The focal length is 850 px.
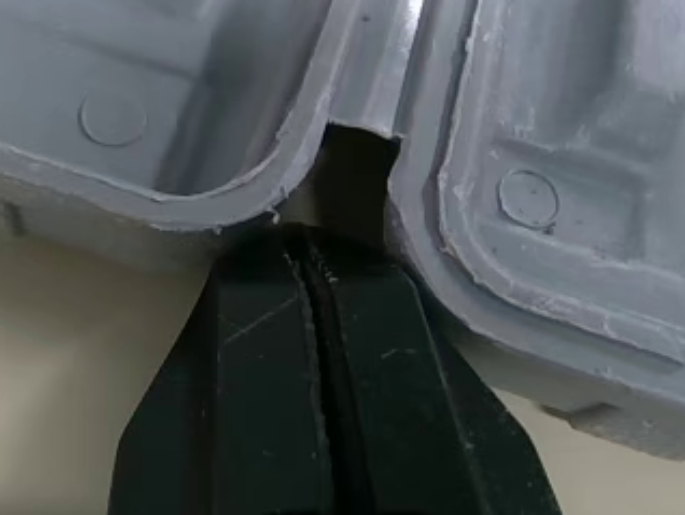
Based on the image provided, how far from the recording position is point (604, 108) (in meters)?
0.114

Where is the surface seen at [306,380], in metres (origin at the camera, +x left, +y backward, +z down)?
(0.003, -0.067, 0.009)

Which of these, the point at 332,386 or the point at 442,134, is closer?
the point at 332,386

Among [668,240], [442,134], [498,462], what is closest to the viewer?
[498,462]

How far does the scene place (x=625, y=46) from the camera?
11.8cm

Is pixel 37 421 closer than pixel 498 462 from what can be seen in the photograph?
No

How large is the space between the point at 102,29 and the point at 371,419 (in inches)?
2.54

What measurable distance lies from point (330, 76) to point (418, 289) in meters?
0.025

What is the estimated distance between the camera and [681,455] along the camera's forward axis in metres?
0.097

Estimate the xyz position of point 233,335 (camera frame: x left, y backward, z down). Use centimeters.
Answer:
(0.9, -7.1, 0.6)

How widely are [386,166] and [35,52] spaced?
0.148 feet

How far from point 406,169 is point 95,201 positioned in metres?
0.031

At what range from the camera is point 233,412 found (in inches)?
2.46

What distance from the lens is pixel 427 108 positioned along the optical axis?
3.63 inches

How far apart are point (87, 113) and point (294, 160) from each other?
0.029m

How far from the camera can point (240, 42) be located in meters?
0.107

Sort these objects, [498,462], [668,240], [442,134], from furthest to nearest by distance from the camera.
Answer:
[668,240]
[442,134]
[498,462]

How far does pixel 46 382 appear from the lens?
9.4 cm

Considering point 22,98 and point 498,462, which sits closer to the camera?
point 498,462

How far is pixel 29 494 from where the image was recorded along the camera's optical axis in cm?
9.0

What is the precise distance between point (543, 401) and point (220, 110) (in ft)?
0.162

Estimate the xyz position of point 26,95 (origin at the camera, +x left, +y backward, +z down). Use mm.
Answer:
(37, -95, -19)

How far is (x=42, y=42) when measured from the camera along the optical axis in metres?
0.099
